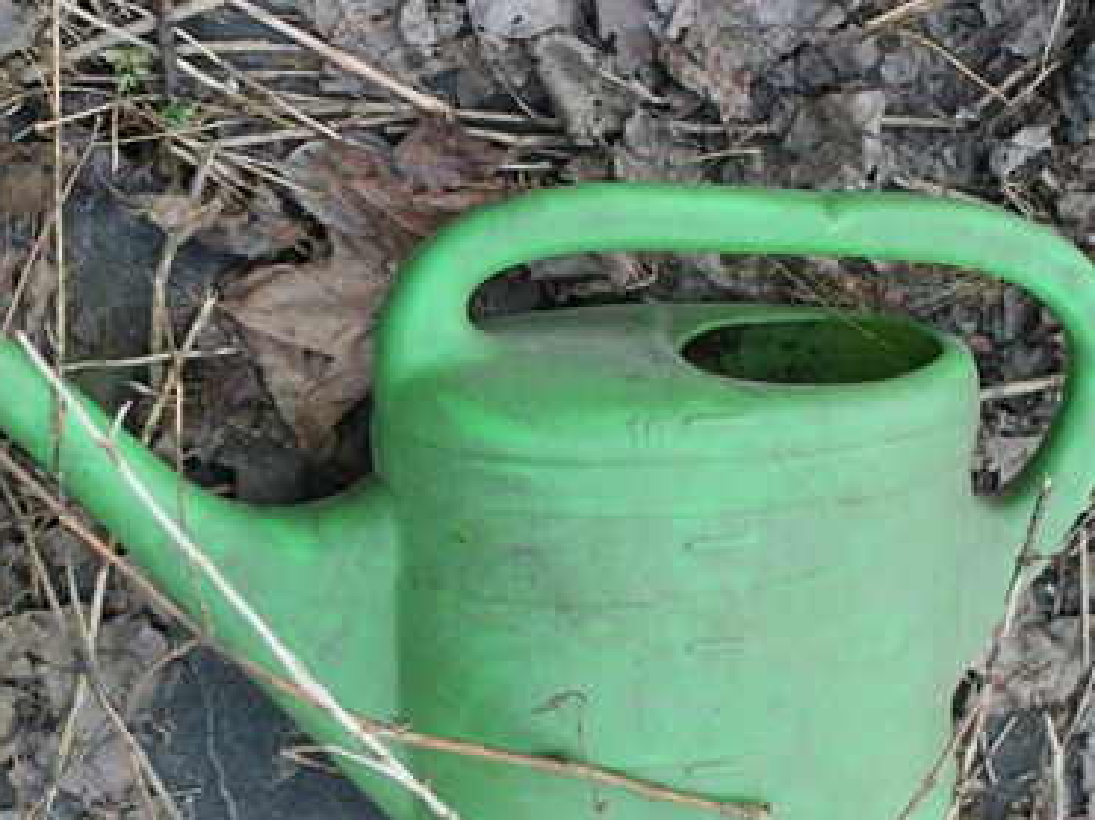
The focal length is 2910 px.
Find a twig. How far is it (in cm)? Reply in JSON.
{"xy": [582, 774], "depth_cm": 135.4}
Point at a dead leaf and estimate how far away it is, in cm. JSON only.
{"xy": [352, 278], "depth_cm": 150.2}
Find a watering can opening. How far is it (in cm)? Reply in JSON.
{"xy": [813, 349], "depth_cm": 148.6}
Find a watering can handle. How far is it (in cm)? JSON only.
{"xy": [786, 231], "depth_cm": 134.4}
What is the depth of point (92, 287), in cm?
151.6
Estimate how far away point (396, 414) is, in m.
1.35
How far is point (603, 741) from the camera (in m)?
1.36
